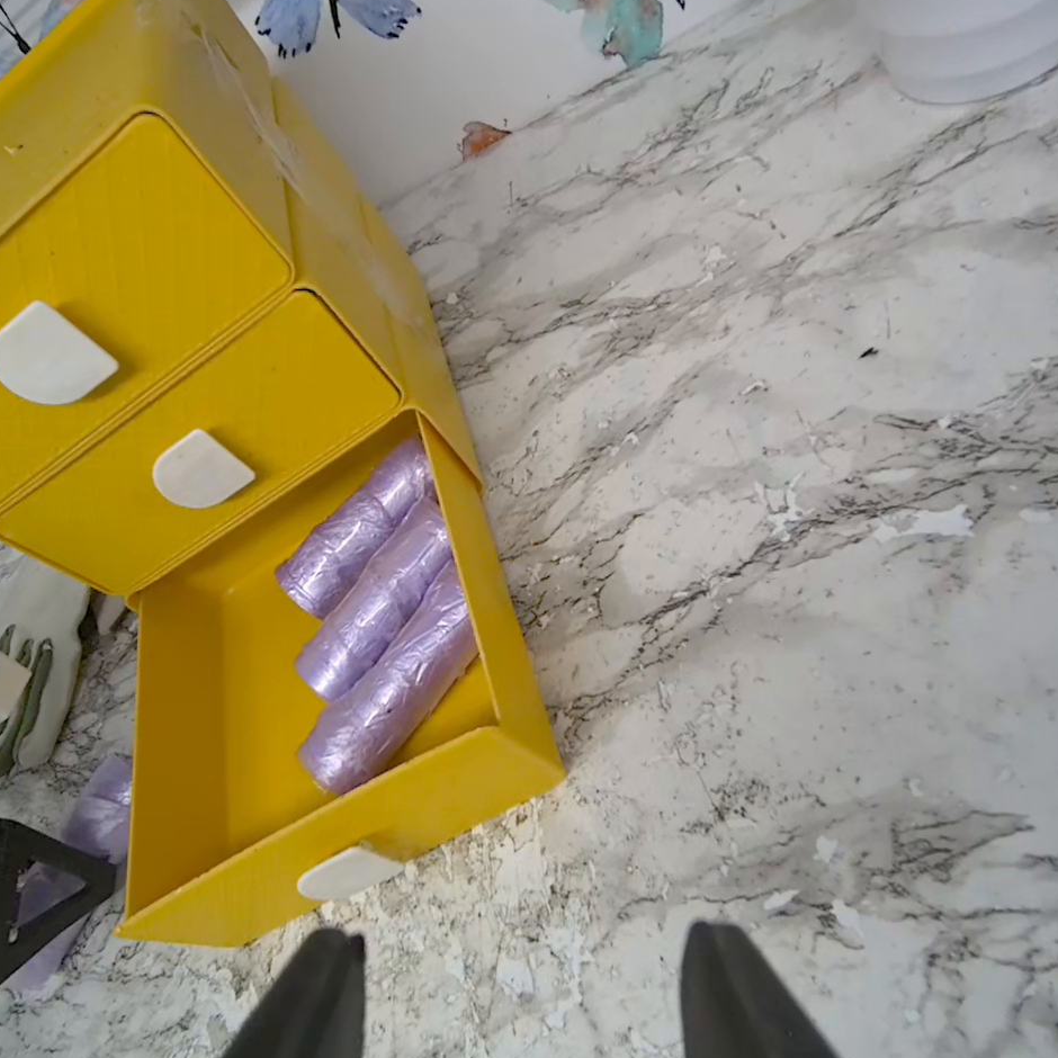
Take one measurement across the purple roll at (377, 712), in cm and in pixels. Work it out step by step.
Real size ≈ 9.6 cm
Opposite edges: (317, 783), (467, 607)
Apparent size = √((467 - 317)² + (783 - 607)²) = 231 px
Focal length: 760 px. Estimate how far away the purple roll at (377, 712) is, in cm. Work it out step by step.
Depth = focal length × real size / apparent size = 760 × 9.6 / 231 = 31.6 cm
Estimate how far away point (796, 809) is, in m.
0.266
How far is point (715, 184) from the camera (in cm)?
43.4
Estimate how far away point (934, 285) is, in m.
0.334
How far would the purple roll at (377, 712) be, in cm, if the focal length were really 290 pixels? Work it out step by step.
Depth = focal length × real size / apparent size = 290 × 9.6 / 231 = 12.1 cm
